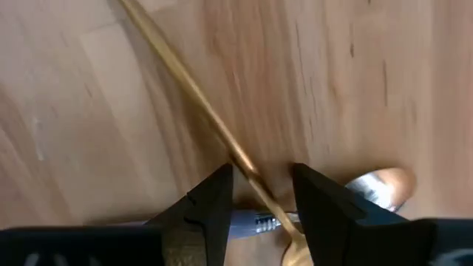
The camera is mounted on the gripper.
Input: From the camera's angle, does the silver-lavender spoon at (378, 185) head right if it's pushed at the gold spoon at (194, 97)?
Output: No
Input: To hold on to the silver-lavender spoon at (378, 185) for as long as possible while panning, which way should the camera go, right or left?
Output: Right
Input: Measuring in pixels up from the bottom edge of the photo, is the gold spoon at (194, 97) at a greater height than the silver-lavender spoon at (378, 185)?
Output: Yes
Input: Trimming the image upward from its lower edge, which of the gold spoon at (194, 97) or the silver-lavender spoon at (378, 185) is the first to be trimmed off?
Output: The silver-lavender spoon
